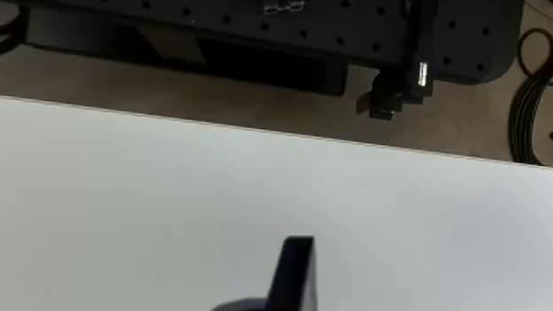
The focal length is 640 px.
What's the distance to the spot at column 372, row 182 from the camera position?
22.9 inches
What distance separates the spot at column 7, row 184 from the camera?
22.4 inches
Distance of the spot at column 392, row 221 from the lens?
22.9 inches
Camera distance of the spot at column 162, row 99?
55.2 inches
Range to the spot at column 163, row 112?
55.1 inches
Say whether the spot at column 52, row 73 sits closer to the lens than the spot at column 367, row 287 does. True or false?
false
